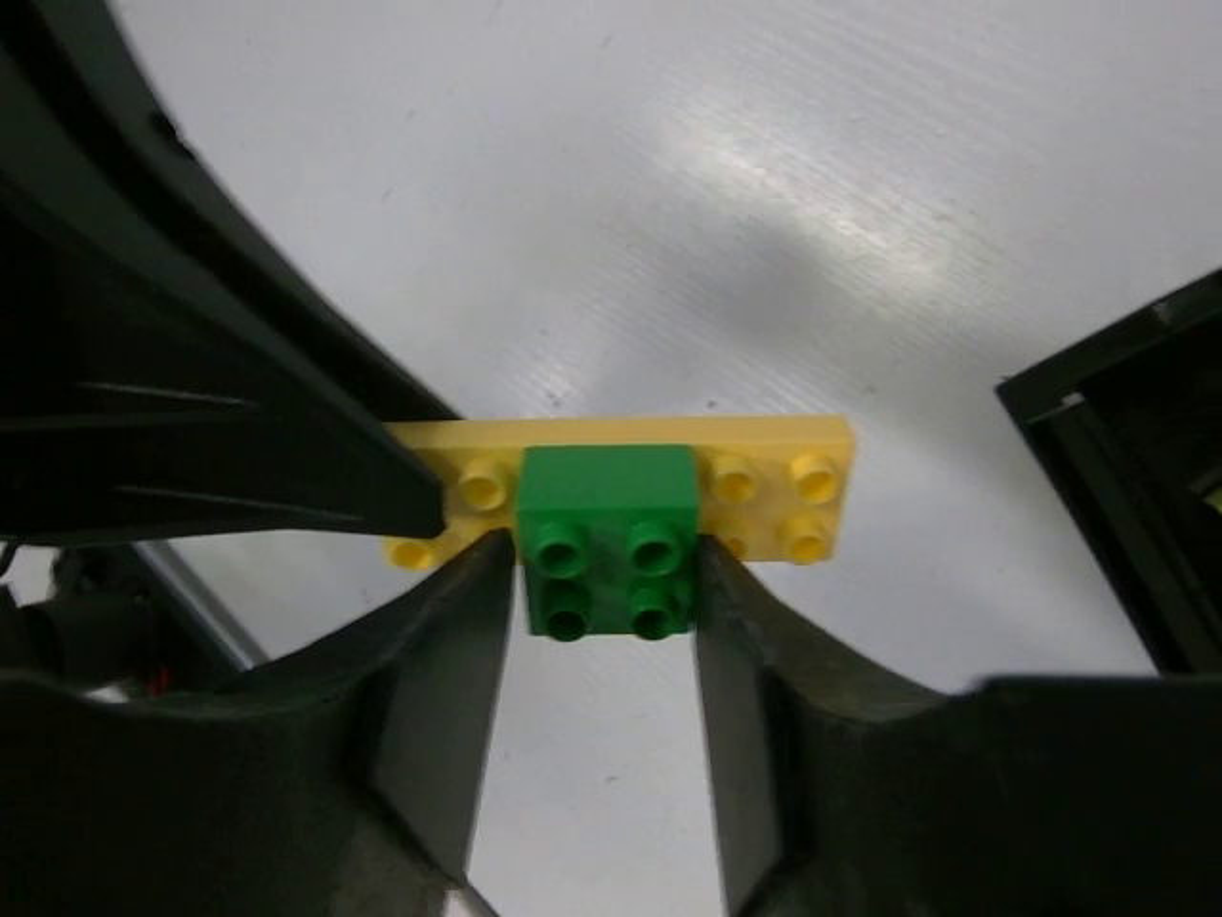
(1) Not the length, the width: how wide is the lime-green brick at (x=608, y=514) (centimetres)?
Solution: 3.0 centimetres, roughly.
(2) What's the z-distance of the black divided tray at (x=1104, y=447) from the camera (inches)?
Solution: About 8.3 inches from the camera.
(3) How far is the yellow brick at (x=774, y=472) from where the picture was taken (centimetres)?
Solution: Depth: 14.1 centimetres.
